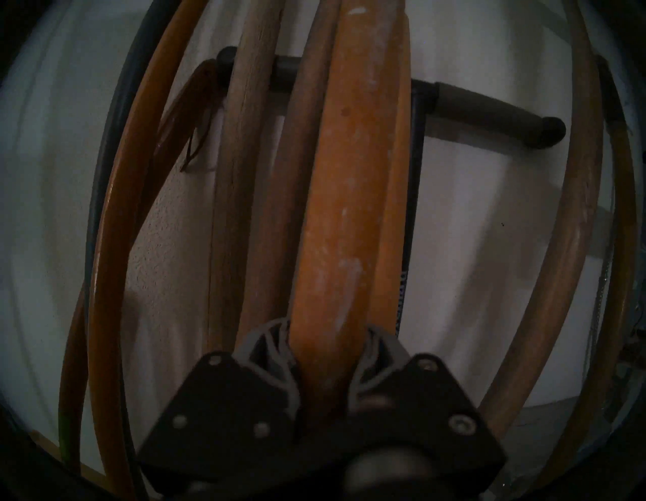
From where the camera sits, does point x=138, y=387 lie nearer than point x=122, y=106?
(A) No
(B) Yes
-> A
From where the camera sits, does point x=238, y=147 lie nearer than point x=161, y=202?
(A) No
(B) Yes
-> B
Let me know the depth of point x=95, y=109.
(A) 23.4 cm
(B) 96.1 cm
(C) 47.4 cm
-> A
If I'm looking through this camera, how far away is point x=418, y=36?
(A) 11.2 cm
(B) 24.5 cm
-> B
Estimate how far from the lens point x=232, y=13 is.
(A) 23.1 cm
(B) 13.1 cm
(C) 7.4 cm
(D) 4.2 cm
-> A
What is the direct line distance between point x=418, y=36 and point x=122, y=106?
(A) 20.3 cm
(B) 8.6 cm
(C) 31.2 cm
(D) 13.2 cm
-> C
